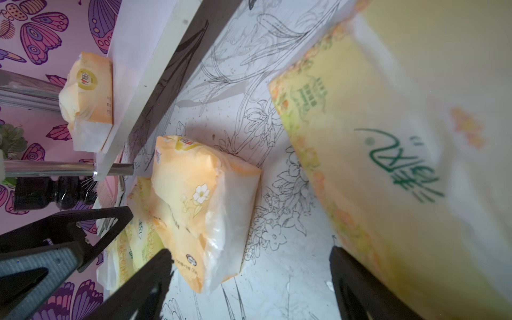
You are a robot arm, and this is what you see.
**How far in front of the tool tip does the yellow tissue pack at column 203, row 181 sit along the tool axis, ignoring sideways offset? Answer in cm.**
about 4.9 cm

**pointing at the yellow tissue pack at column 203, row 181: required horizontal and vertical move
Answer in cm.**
left: 3.7 cm / up: 1.3 cm

